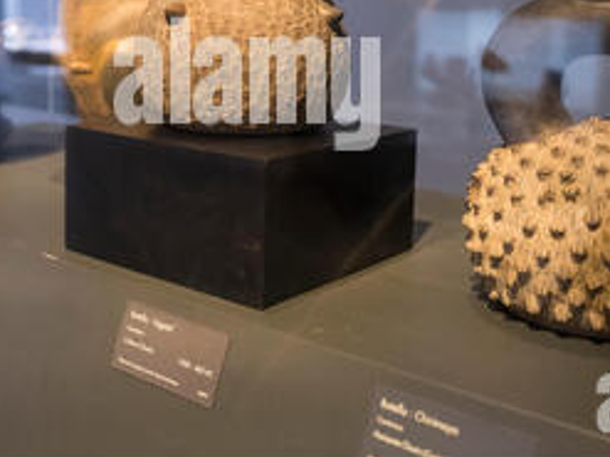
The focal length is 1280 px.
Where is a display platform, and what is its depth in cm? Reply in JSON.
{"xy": [238, 206], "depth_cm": 81.2}
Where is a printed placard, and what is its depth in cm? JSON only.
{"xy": [435, 431], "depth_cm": 68.3}
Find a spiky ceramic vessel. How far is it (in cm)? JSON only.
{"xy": [603, 233], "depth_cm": 72.7}
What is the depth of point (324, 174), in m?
0.84
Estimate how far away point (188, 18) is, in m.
0.84
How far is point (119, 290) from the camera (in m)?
0.84
